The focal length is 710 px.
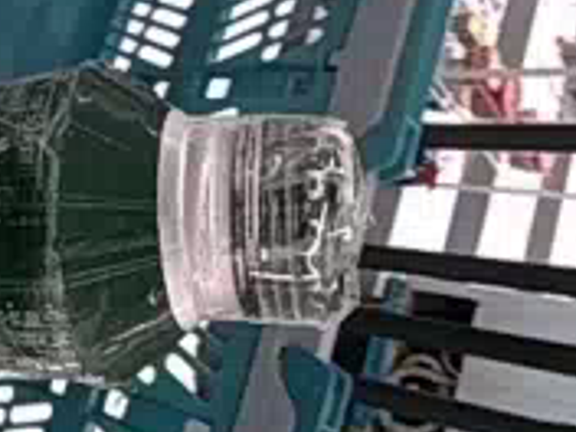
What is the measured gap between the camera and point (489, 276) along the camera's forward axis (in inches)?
61.59

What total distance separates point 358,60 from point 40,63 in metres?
0.216

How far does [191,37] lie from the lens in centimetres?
40.3

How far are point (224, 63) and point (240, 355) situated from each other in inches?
6.29

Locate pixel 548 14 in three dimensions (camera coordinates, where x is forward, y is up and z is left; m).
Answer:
(3.394, 0.925, -1.186)

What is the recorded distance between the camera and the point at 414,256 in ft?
5.529

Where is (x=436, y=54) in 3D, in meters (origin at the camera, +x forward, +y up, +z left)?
(0.325, 0.072, -0.065)

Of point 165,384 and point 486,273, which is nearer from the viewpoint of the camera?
point 165,384

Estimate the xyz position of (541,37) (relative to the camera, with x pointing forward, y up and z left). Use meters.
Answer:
(3.337, 0.806, -1.138)

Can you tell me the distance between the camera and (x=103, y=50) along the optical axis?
0.456m

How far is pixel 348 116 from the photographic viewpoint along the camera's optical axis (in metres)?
0.318

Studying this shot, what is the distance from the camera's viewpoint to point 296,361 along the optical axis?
0.289 metres

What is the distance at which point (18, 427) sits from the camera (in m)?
0.371

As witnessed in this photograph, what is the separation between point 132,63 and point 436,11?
19.3cm

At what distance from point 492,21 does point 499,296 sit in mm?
1329

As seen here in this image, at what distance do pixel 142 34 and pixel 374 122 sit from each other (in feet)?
0.628

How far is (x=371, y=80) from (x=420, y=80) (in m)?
0.021

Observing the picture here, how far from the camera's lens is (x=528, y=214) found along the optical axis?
11.072ft

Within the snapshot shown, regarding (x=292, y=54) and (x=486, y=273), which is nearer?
(x=292, y=54)

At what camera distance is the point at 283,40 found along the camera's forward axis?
36.2cm
